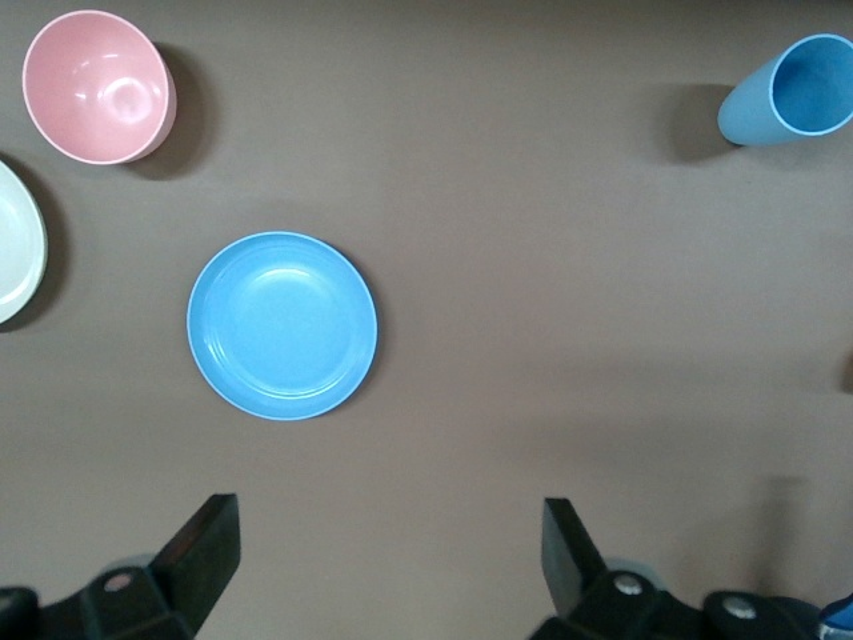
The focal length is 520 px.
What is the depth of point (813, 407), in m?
0.56
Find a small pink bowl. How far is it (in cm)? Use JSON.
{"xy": [99, 87], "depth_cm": 51.2}
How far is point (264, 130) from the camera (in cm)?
52.7
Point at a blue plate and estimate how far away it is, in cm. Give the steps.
Position in the image: (283, 312)
Edge pixels: (188, 326), (376, 326)
Apparent span = 376 - 188 = 188 px
True span ≈ 19.7 cm
Distance = focal length · true span / apparent span = 520 · 19.7 / 188 = 54.5 cm
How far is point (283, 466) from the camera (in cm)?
58.1
